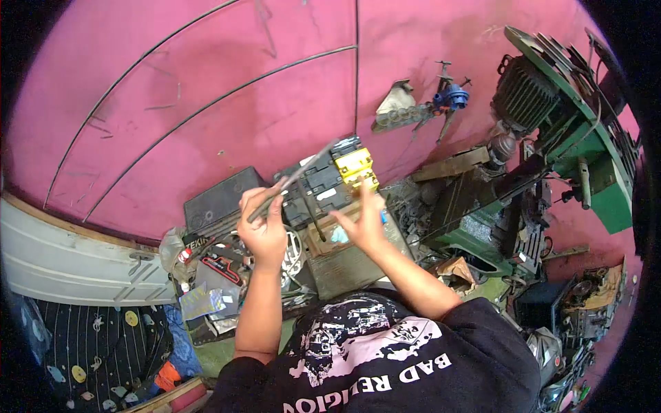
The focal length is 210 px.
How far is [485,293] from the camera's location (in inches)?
51.60

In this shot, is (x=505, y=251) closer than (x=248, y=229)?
No

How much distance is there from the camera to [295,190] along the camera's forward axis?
2.353ft

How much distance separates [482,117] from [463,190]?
42.65 inches

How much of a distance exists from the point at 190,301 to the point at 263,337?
57.4 cm

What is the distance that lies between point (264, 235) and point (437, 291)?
1.130 ft

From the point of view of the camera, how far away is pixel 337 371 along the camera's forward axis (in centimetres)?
22.0

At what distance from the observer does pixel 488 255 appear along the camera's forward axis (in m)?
0.94

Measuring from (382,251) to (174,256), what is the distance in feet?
2.81

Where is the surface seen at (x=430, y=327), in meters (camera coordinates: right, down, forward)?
(0.159, 0.181, 0.255)

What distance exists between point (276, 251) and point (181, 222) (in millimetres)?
739

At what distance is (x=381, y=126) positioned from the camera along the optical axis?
54.7 cm

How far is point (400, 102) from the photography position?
59.5cm

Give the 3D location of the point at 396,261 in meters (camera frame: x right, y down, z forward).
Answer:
(0.144, 0.108, 0.400)

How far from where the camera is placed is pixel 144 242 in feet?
2.25

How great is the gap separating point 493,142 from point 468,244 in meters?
1.03

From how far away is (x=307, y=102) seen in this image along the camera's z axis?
0.54 metres

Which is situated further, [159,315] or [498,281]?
[159,315]

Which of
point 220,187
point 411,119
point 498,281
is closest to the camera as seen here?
point 411,119

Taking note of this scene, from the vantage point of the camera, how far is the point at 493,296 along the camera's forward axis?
1258 mm

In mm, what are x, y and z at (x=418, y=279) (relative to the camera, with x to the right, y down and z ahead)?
(188, 145, 382)

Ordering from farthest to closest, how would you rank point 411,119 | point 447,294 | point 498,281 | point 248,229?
1. point 498,281
2. point 411,119
3. point 447,294
4. point 248,229
